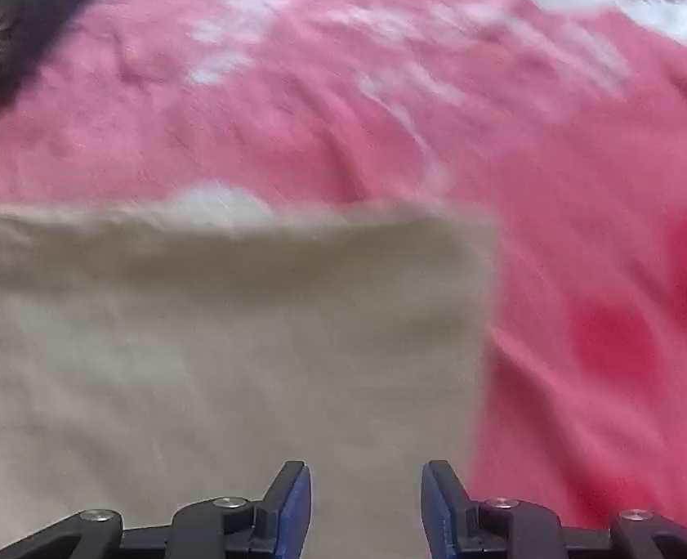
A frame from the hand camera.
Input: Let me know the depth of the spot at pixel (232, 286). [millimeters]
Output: 261 millimeters
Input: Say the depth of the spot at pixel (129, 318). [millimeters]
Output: 262 millimeters
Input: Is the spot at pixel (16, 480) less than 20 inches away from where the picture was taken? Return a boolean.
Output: true
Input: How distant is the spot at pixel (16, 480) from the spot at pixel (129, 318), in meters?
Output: 0.089 meters
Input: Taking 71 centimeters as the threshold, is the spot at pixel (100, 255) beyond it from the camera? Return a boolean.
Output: false
